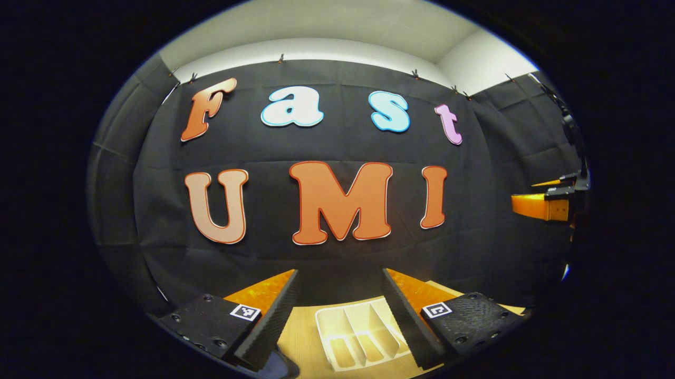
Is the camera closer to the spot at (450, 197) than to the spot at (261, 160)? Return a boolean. false
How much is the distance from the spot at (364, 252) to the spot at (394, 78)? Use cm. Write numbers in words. ninety-nine centimetres
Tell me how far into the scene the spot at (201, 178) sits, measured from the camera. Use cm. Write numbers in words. fifty-one centimetres
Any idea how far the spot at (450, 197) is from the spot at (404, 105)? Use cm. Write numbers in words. fifty-seven centimetres
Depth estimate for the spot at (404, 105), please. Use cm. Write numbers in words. sixty-seven centimetres
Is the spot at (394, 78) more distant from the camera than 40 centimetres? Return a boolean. true
